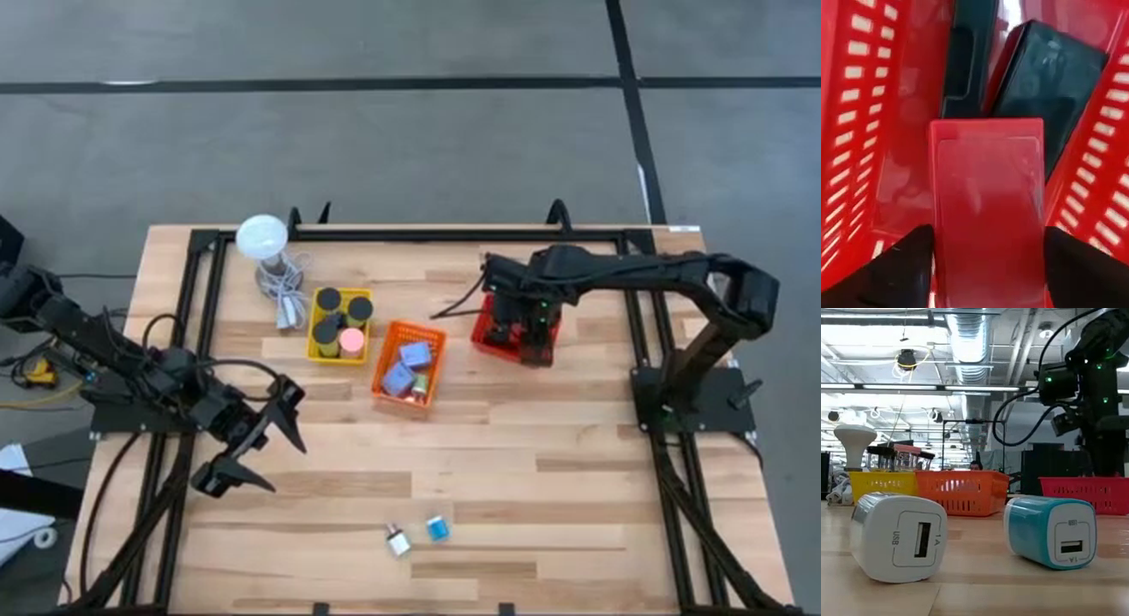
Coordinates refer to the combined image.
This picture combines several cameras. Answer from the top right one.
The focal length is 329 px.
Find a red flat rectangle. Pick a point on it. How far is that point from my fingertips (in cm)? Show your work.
Where the fingertips would meet: pixel (988, 240), depth: about 10.9 cm
Red flat rectangle: pixel (989, 218), depth: about 9.6 cm
Ahead = object depth - fingertip depth = 9.6 - 10.9 = -1.3 cm
Right of the fingertips: about -0.1 cm
Down from the fingertips: about -0.8 cm
Straight-line distance = sqrt(ahead^2 + right^2 + down^2) = sqrt((-1.3)^2 + (-0.1)^2 + (-0.8)^2) = 1.5 cm
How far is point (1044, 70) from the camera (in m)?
0.124
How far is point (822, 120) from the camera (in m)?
0.091
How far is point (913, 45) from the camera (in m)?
0.136
